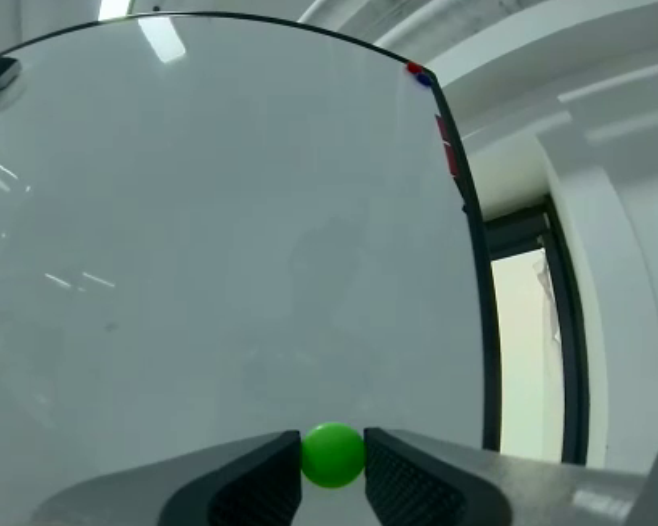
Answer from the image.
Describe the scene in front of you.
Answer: You are facing a large, glossy whiteboard with a dark frame, and lights are reflected on its surface. Your gripper's two black fingers are at the bottom with a round green object between their tips. To the right are white walls and a dark-framed opening, with a pale ceiling above.
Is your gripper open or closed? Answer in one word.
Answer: Closed
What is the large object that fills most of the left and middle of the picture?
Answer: It is a whiteboard with a dark frame.
For this image, is the point near x=332, y=456 less than 0.05 m away from the camera? True or false?
Answer: False.
Need to know the nearer one: the whiteboard near x=176, y=259 or the surface at x=304, y=198.
Answer: whiteboard near x=176, y=259
